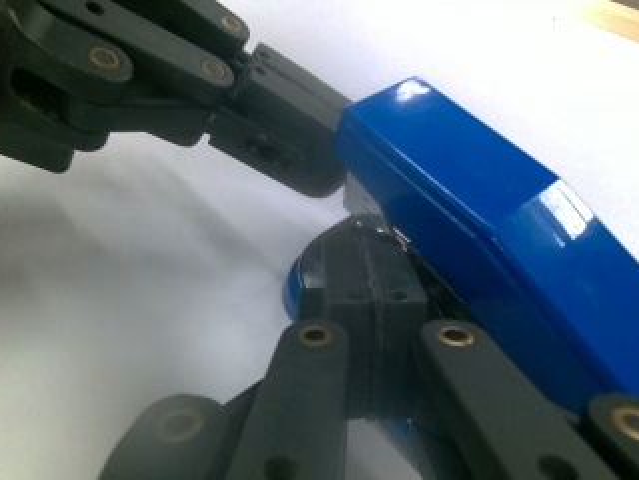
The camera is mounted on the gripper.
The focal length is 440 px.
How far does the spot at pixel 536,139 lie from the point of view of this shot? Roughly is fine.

18 centimeters.

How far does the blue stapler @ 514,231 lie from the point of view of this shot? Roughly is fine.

7 centimeters.

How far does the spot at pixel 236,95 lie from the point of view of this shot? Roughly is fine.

10 centimeters.

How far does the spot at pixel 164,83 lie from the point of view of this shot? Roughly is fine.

9 centimeters.

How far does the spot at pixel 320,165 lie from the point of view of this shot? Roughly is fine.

11 centimeters.

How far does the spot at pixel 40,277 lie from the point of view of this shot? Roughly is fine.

14 centimeters.

